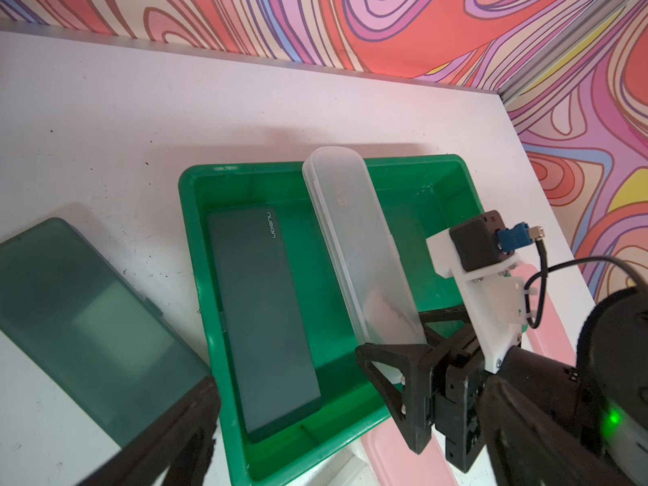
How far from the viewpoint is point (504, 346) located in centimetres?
17.6

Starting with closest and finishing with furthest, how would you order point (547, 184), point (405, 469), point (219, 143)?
point (405, 469)
point (219, 143)
point (547, 184)

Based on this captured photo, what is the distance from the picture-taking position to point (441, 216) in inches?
16.42

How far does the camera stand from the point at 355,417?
23.7cm

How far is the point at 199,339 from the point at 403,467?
0.240 m

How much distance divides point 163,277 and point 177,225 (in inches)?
1.96

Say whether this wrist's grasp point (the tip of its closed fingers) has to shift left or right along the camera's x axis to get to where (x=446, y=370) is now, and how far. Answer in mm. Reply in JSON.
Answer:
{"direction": "right", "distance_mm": 75}

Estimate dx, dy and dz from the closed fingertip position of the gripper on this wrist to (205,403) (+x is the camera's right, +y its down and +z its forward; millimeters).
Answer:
(-47, 0, -2)

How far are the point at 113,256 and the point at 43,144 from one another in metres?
0.117

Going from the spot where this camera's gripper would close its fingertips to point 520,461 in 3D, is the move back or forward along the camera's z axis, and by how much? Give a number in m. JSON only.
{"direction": "back", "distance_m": 0.023}

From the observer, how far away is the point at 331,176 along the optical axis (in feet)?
0.868

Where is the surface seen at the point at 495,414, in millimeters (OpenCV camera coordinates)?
(55, 51, 82)

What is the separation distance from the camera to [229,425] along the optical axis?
0.676 ft

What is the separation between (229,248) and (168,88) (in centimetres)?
20.3

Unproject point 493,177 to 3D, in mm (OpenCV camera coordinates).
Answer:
(339, -123, 509)

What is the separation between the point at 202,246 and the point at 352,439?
193 millimetres

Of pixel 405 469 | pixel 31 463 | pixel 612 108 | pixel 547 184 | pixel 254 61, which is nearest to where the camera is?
pixel 31 463

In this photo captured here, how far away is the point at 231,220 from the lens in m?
0.278

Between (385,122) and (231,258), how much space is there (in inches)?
12.93

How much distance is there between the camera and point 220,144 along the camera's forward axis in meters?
0.331

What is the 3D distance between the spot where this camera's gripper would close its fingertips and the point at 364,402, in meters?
0.192

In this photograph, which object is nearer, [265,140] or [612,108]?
[265,140]

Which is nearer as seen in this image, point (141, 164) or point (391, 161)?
point (141, 164)

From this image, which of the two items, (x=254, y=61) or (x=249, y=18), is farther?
(x=254, y=61)

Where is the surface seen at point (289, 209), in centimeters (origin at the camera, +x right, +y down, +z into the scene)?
(-4.0, -3.8, 33.1)

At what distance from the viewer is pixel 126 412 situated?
219mm

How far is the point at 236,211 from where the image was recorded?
0.928 ft
